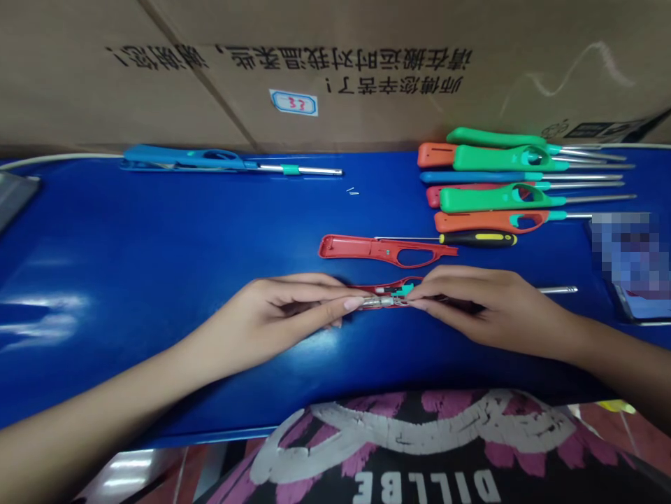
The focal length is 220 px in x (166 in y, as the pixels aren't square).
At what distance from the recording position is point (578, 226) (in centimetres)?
22.2

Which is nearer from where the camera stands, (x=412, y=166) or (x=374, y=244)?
(x=374, y=244)

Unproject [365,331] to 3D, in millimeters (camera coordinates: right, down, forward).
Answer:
(29, 103, 217)

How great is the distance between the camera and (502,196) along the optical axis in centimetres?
21.9

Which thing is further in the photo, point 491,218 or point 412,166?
point 412,166

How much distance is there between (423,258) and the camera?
232 mm

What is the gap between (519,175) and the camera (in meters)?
0.24

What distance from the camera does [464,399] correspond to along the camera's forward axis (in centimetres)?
14.8

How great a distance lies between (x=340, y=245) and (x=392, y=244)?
59 mm

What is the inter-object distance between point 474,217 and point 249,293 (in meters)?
0.24

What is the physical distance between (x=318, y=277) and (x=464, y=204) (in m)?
0.18

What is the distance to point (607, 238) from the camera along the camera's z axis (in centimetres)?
21.3

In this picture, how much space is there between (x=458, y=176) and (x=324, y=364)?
30.6cm

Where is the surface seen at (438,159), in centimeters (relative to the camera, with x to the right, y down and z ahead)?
(12.5, -15.1, 25.6)

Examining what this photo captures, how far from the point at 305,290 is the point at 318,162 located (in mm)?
237

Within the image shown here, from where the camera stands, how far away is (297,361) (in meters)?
0.23

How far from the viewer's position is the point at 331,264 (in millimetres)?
262

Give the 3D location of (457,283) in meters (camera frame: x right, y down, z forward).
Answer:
(0.090, 0.031, 0.152)

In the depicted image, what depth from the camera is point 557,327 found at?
5.13 inches

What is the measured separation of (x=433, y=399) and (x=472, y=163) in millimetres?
311
